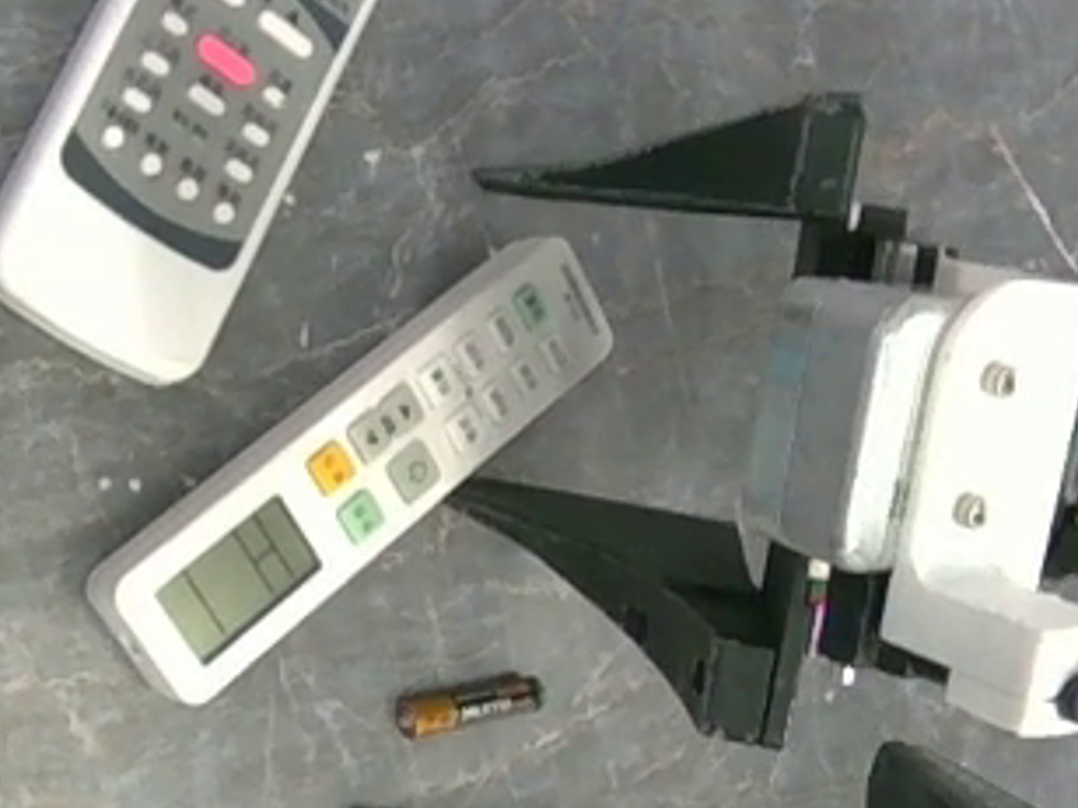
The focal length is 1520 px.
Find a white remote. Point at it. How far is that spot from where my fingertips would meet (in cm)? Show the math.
Where the fingertips would meet: at (424, 775), depth ≈ 14.9 cm
White remote: at (187, 99), depth ≈ 32.4 cm
Ahead = object depth − fingertip depth = 32.4 − 14.9 = 17.5 cm
Right of the fingertips ≈ -5.3 cm
Down from the fingertips ≈ -12.3 cm
Total distance = √(ahead² + right² + down²) = √(17.5² + (-5.3)² + (-12.3)²) = 22.0 cm
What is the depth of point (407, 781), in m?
0.396
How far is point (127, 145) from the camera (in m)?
0.317
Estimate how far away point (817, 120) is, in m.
0.270
